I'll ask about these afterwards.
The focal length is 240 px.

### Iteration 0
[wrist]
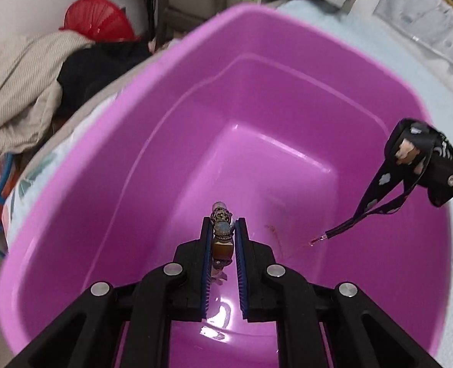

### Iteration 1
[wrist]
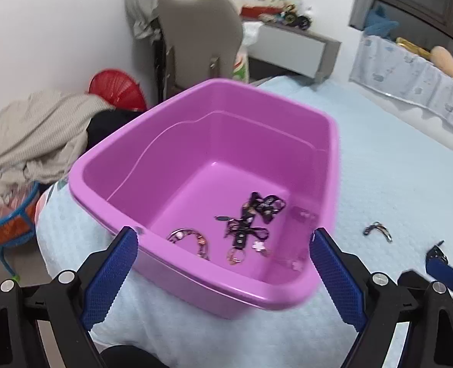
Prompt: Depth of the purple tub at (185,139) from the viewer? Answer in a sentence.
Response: From the lens, the purple tub at (185,139) is about 39.2 centimetres away.

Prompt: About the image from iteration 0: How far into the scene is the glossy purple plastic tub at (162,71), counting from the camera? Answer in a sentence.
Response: Along the camera's viewing axis, the glossy purple plastic tub at (162,71) is 12.9 centimetres out.

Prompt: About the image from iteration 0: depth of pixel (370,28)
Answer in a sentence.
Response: Pixel (370,28) appears at a camera distance of 74.9 centimetres.

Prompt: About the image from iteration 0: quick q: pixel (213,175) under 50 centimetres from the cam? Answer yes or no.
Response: yes

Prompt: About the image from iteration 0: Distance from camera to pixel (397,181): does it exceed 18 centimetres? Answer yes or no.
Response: no

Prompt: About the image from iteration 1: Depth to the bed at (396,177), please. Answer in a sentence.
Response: Looking through the camera, the bed at (396,177) is about 60.0 centimetres away.

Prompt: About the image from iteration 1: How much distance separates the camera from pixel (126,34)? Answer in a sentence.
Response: Measured from the camera, pixel (126,34) is 103.3 centimetres away.

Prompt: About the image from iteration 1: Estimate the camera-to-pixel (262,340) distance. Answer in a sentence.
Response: Pixel (262,340) sits 27.0 centimetres from the camera.

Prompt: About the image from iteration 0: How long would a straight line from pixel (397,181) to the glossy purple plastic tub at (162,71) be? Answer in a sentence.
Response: The real-world distance between pixel (397,181) and the glossy purple plastic tub at (162,71) is approximately 15.7 centimetres.

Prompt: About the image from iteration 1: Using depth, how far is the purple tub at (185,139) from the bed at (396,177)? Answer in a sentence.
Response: The real-world distance between the purple tub at (185,139) and the bed at (396,177) is approximately 64.4 centimetres.

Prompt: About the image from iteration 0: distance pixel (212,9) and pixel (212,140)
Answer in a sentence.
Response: Measured in 3D, the distance from pixel (212,9) to pixel (212,140) is 61.5 centimetres.

